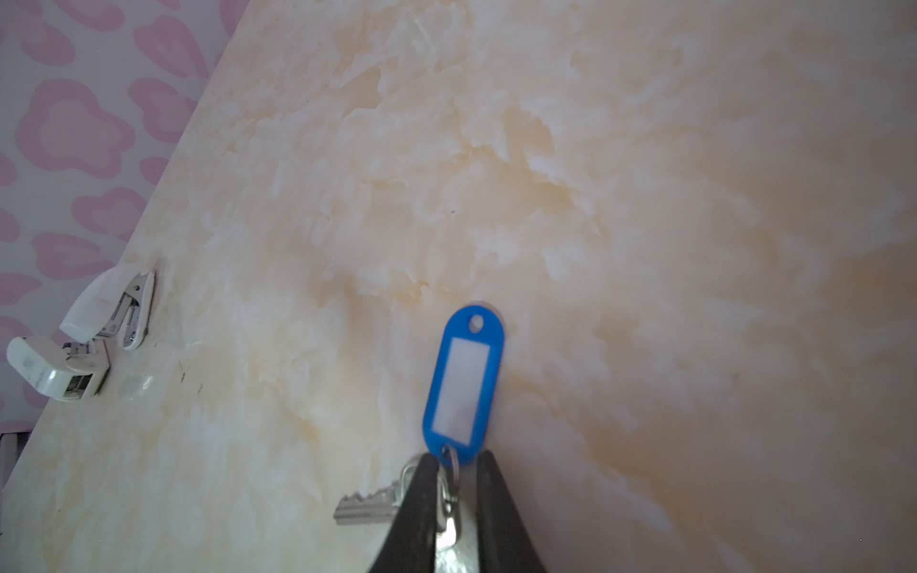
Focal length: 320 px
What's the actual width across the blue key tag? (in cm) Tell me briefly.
Looks like 2.2 centimetres.
